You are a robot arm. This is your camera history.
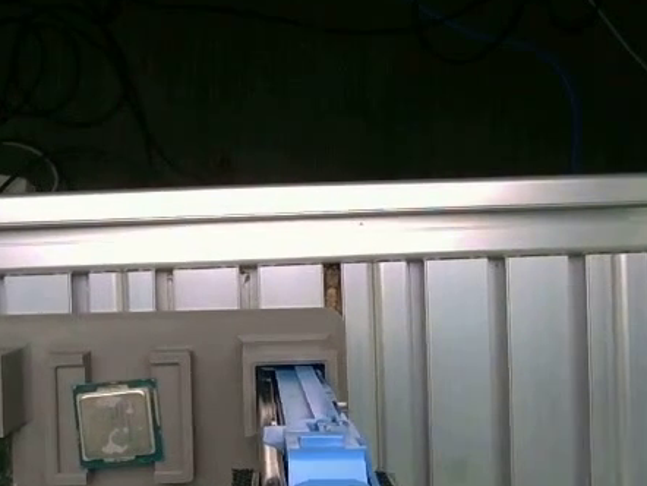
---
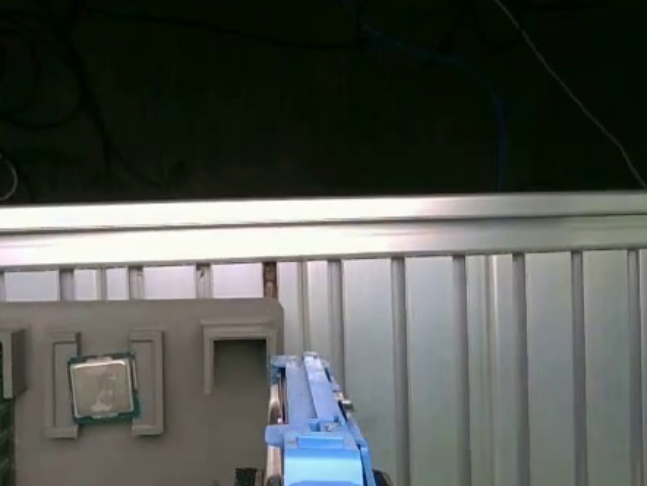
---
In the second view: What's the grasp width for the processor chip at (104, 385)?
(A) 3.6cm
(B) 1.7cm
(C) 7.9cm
A
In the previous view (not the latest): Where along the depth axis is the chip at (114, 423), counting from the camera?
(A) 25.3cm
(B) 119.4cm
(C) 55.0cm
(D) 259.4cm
A
